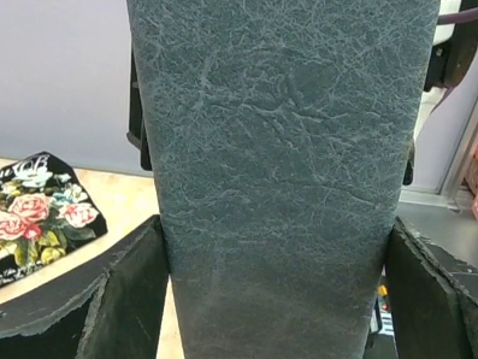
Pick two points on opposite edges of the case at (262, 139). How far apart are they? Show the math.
Actual size ≈ 6.7 cm
Endpoints: (145, 134), (407, 147)
Size in pixels = √((407 - 145)² + (147 - 134)²) = 262 px
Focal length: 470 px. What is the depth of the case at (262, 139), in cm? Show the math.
Distance = focal length × actual size / size in pixels = 470 × 6.7 / 262 = 12.0 cm
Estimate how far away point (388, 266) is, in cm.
13.9
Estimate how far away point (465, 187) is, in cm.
98.5
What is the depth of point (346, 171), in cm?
12.5
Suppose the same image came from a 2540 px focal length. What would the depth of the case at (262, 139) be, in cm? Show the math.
Distance = focal length × actual size / size in pixels = 2540 × 6.7 / 262 = 65.0 cm
